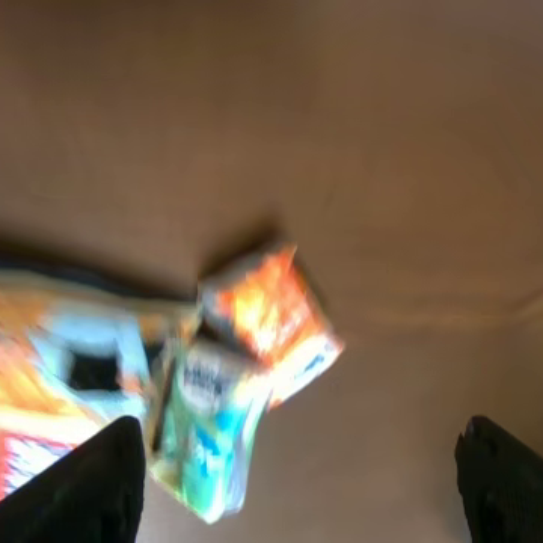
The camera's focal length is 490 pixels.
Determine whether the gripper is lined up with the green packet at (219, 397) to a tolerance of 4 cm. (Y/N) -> N.
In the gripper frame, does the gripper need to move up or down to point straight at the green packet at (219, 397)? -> Down.
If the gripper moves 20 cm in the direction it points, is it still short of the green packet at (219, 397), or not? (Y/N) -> N.
